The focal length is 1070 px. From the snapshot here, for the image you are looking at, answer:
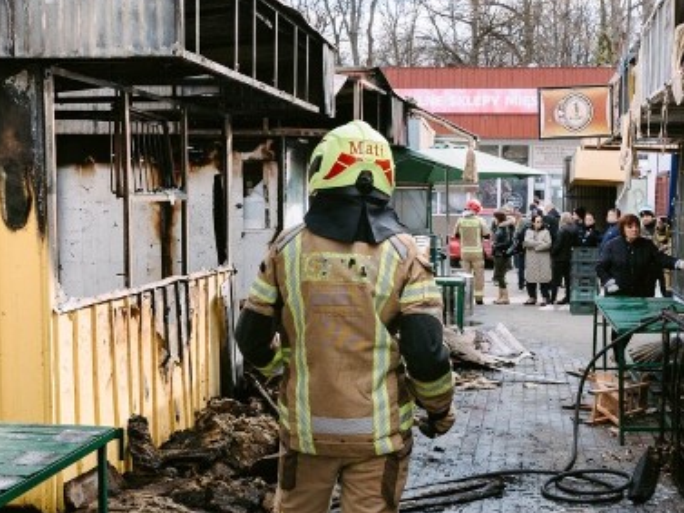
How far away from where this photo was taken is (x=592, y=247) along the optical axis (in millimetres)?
19104

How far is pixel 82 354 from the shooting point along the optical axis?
6622mm

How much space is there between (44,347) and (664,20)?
4976 mm

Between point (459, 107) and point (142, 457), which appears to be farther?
point (459, 107)

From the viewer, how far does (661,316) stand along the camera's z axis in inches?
285

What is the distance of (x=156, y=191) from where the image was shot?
8050 millimetres

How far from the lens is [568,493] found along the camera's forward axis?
277 inches

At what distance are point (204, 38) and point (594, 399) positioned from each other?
5034mm

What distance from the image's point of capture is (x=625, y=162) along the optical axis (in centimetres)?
1153

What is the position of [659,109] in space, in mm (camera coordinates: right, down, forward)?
(2853, -1315, 9593)

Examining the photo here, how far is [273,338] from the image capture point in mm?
4396

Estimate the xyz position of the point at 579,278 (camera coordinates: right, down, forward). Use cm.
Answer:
(421, 39, 1882)

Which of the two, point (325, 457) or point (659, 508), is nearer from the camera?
point (325, 457)

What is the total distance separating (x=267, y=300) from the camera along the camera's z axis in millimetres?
4311

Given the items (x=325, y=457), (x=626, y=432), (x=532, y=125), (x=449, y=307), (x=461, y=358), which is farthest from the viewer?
(x=532, y=125)

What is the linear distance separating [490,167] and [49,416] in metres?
15.9

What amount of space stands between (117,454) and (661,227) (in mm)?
11651

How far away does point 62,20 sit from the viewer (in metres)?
6.11

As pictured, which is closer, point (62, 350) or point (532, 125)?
point (62, 350)

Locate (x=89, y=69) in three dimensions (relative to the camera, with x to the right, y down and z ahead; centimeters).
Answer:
(-152, -112, 664)

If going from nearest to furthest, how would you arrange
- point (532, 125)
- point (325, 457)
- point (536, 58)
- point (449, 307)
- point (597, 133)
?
point (325, 457) → point (449, 307) → point (597, 133) → point (532, 125) → point (536, 58)

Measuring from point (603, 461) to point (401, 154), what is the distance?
892cm

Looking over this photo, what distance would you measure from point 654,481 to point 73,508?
370 cm
